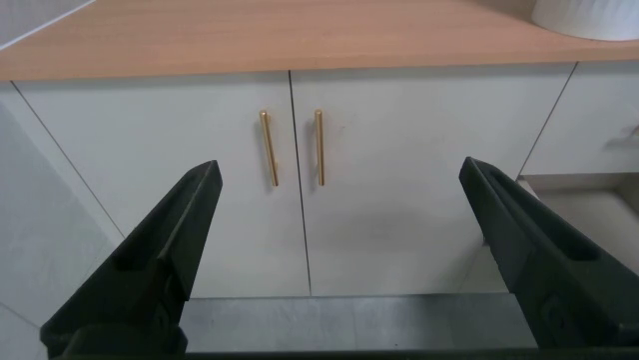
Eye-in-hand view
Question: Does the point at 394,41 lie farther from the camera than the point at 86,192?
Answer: No.

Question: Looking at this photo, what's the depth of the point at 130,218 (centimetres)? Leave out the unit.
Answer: 64.0

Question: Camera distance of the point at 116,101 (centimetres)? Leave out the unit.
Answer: 45.7

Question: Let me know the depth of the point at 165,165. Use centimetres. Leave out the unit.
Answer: 54.4

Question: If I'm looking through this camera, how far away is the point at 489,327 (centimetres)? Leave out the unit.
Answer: 88.8

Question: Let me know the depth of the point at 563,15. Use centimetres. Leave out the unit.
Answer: 44.7

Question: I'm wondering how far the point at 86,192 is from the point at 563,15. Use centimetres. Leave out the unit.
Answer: 81.9

